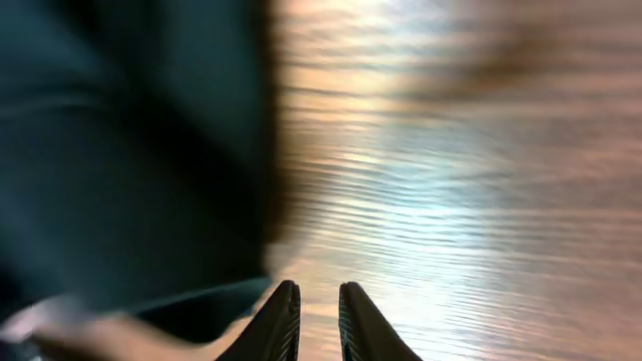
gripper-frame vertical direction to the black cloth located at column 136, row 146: up
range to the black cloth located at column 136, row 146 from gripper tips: 11.3 cm
